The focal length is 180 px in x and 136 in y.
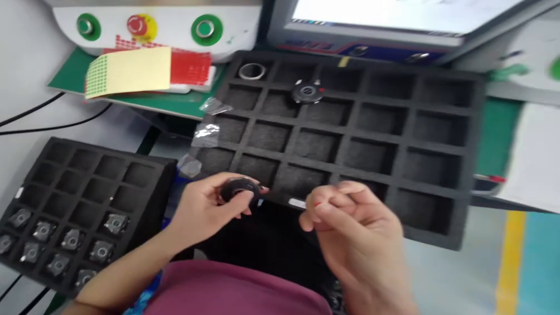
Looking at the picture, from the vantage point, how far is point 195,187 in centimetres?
18.5

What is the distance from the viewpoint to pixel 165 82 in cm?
26.4

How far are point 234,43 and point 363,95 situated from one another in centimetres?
23.4

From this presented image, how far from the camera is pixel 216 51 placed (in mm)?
283

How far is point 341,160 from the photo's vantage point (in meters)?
0.30

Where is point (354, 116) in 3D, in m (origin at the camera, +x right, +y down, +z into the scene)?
(0.099, -0.080, 0.310)

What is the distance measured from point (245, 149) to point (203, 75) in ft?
0.64

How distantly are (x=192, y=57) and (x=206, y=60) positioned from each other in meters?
0.03

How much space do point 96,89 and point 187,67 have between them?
20.3cm

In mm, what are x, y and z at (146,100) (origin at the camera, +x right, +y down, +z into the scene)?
(-260, -154, 288)

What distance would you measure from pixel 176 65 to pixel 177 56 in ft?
0.08

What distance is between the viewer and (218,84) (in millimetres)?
287

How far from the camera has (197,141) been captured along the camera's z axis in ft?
0.81

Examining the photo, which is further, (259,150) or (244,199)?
(259,150)

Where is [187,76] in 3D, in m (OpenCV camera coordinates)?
(-0.156, -0.192, 0.273)

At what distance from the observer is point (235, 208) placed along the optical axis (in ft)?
0.60

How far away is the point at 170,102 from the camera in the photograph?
306mm

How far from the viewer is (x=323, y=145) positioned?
31.3 centimetres

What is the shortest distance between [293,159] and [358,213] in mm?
105
